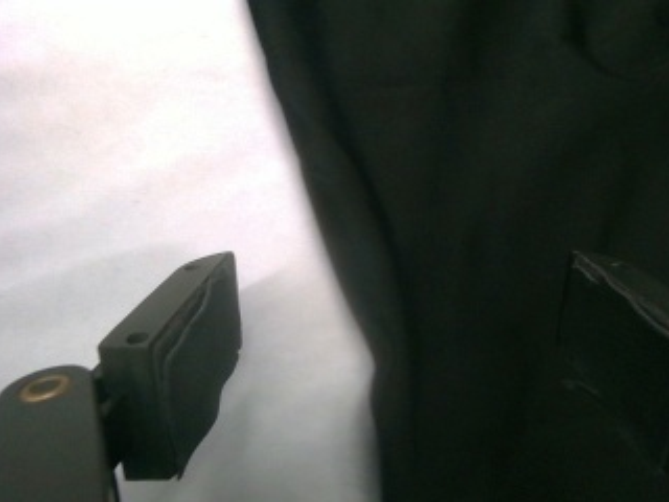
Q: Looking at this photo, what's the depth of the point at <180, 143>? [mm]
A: 123 millimetres
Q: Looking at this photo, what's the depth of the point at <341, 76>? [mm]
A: 138 millimetres
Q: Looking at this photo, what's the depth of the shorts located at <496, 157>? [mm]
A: 136 millimetres
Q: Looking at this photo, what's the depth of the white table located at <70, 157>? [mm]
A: 117 millimetres
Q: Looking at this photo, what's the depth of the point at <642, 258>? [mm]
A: 123 millimetres
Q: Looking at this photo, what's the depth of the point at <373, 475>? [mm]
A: 106 millimetres
